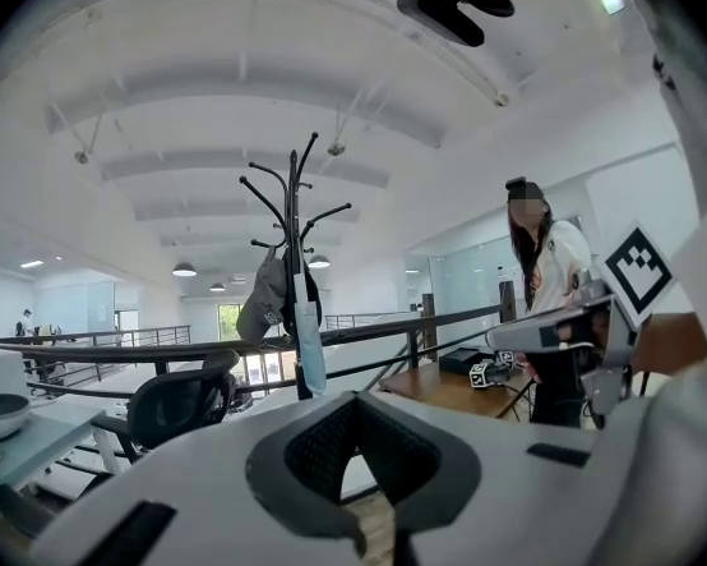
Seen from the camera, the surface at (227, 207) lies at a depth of 3.69 m.
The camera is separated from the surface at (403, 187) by 3.55 m.
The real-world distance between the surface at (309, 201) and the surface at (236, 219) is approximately 1.75 m.
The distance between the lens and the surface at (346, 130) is 2.46 m.
